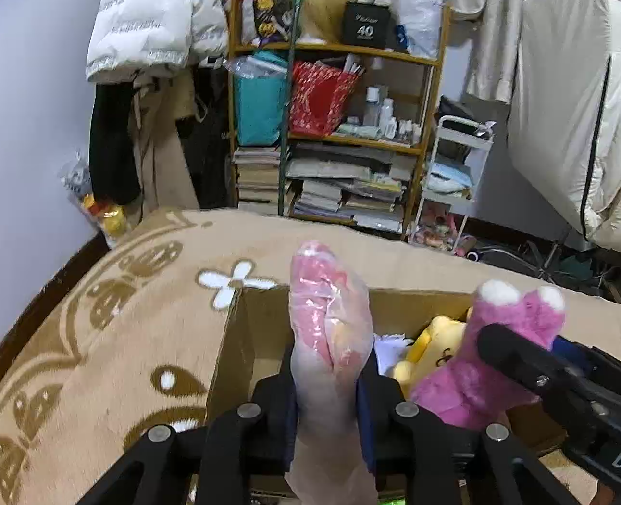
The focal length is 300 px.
Which is the more distant of the beige patterned blanket at [105, 348] and pixel [339, 48]?
Answer:
Pixel [339, 48]
Which is the more distant of the open cardboard box at [254, 328] and pixel [190, 342]?
Answer:
Pixel [190, 342]
Which is the more distant of pixel [340, 243] and pixel [304, 366]?
Answer:
Pixel [340, 243]
Which is the more distant of pixel [352, 453] and pixel [435, 88]?
Answer:
Pixel [435, 88]
Find the distance between the beige patterned blanket at [105, 348] and the open cardboard box at [254, 328]. Give it in cm. No need to be exact. Don't use digits.
Answer:
Twenty centimetres
How far is pixel [316, 110] from where the picture was taken? Give it in cm. No need to be exact. Don't use digits.
Answer:
Ninety-two centimetres
